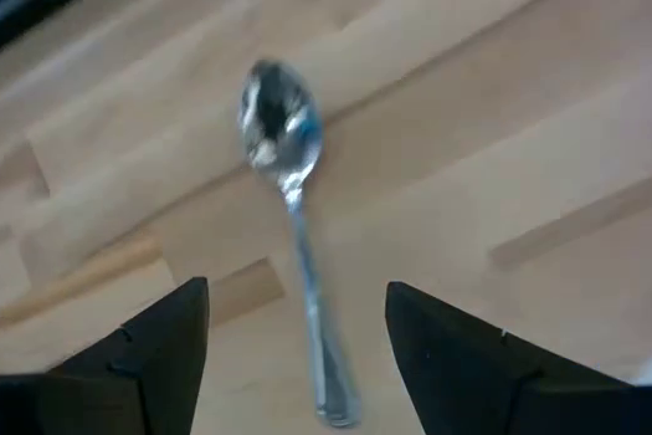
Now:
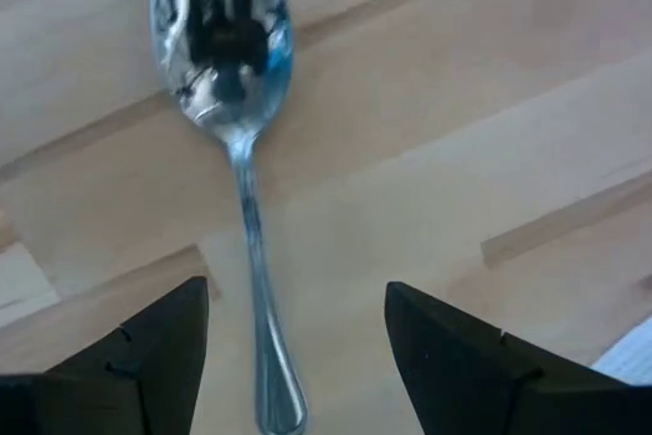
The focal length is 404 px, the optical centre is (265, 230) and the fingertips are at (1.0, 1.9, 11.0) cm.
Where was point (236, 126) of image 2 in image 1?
[287, 171]
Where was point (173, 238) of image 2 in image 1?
[251, 253]
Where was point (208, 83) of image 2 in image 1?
[267, 145]
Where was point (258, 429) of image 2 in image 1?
[318, 416]
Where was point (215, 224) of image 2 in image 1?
[279, 243]
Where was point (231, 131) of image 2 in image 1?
[284, 175]
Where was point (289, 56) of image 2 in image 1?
[318, 125]
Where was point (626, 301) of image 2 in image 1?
out of view
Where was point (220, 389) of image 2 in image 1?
[286, 376]
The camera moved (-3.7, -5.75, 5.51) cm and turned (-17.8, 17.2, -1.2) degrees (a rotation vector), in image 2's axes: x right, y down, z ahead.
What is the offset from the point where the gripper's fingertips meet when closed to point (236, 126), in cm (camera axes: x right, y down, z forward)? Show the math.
In image 1: (287, 171)
Lens distortion: small
With the camera's turn undone = (287, 171) rotated by (17.8, -17.2, 1.2) degrees = (161, 26)
Shift in y = 26 − 126 = -100 px
Pixels from centre = 26 − 230 = -204 px
Depth = (focal length × move down − pixels from centre × move ahead) ÷ shift = (404 × (-5.75) − (-204) × 5.51) ÷ (-100) = (-2323 − (-1124.04)) ÷ (-100) = -1198.96 ÷ (-100) = 12.0 cm
Right of the camera = (x − centre x) × depth ÷ focal length = (236 − 265) × 12.0 ÷ 404 = -0.9 cm
Down from the camera = (y − centre y) × depth ÷ focal length = (126 − 230) × 12.0 ÷ 404 = -3.1 cm
Offset = (right, down, depth) − fingertips = (-0.9, -3.1, 12.0) − (1.0, 1.9, 11.0) = (-1.9, -5.0, 1.0) cm
If I closed now, would that point be between the fingertips? no
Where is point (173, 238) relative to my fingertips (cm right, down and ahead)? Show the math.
In image 1: (251, 253)
Lens distortion: small
With the camera's turn undone = (251, 253) rotated by (17.8, -17.2, 1.2) degrees = (122, 120)
Shift in y = 120 − 238 = -118 px
Pixels from centre = 120 − 230 = -110 px
Depth = (focal length × move down − pixels from centre × move ahead) ÷ shift = (404 × (-5.75) − (-110) × 5.51) ÷ (-118) = (-2323 − (-606.1)) ÷ (-118) = -1716.9 ÷ (-118) = 14.6 cm
Right of the camera = (x − centre x) × depth ÷ focal length = (173 − 265) × 14.6 ÷ 404 = -3.3 cm
Down from the camera = (y − centre y) × depth ÷ focal length = (238 − 230) × 14.6 ÷ 404 = 0.3 cm
Offset = (right, down, depth) − fingertips = (-3.3, 0.3, 14.6) − (1.0, 1.9, 11.0) = (-4.3, -1.6, 3.6) cm
If I closed now, would that point be between the fingertips? no
